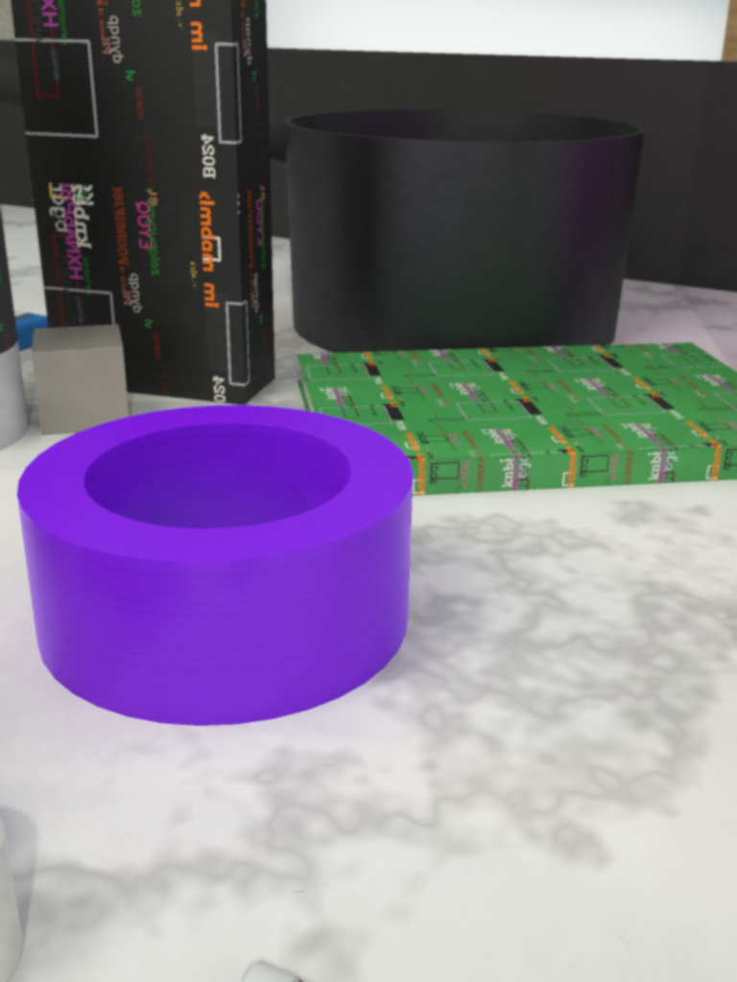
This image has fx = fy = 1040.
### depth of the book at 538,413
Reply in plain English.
The book at 538,413 has a depth from the camera of 44 cm.

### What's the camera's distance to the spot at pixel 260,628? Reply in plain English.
The photo places the spot at pixel 260,628 at a depth of 26 cm.

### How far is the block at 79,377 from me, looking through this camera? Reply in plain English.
The range from the camera to the block at 79,377 is 45 cm.

